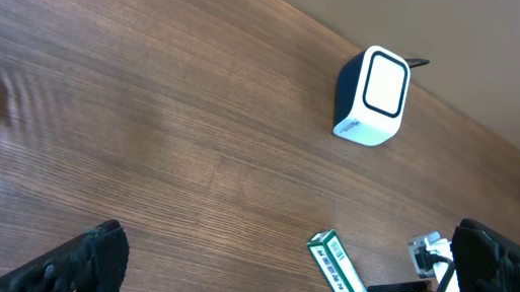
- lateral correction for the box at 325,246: Right by 40 mm.
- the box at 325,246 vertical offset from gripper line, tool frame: Down by 229 mm.
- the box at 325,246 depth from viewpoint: 384 mm.
